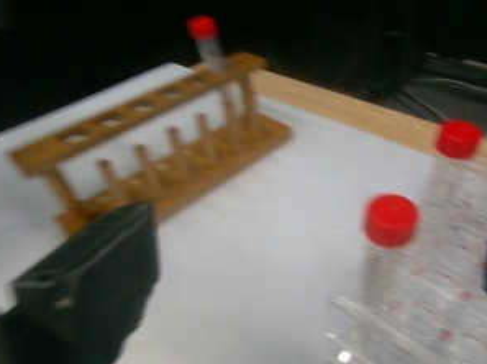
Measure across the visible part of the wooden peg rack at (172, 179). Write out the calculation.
True size ≈ 18.9 cm
Edges: (59, 197), (256, 107)
Size in the image = √((256 - 59)² + (197 - 107)²) = 217 px
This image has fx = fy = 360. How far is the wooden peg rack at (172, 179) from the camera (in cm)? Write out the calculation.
Distance = focal length · true size / size in the image = 360 · 18.9 / 217 = 31.4 cm
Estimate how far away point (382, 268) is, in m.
0.151
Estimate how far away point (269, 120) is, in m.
0.410
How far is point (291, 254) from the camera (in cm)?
28.4
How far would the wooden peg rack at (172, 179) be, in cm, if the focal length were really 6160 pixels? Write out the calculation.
Distance = focal length · true size / size in the image = 6160 · 18.9 / 217 = 536.5 cm
